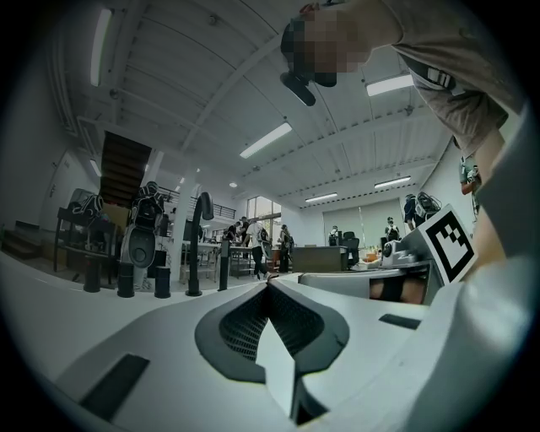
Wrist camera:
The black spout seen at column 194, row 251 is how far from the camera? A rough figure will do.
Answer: 1 foot
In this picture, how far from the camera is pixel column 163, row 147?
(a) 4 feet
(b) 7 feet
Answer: b
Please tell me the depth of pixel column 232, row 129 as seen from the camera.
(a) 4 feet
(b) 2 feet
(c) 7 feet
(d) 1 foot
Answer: c
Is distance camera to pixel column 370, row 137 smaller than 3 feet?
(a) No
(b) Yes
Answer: a
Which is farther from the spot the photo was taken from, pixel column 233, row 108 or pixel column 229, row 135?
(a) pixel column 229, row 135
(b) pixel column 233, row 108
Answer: a
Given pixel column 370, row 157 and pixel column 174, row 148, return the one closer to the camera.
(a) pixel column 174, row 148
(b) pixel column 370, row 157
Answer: a
